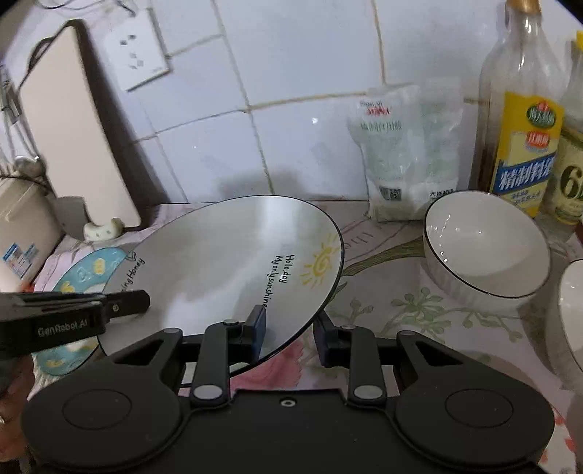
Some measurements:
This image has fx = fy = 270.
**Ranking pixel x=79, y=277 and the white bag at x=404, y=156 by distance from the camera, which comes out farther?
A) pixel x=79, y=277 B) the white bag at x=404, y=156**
A

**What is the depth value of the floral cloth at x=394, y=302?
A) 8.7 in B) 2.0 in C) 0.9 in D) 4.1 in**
A

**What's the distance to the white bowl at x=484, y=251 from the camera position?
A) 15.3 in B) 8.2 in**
B

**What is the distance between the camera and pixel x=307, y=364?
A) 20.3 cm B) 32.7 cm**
A

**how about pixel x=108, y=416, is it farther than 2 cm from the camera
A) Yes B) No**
A

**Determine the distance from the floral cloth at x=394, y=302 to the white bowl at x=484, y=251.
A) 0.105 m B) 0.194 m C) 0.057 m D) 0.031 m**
A

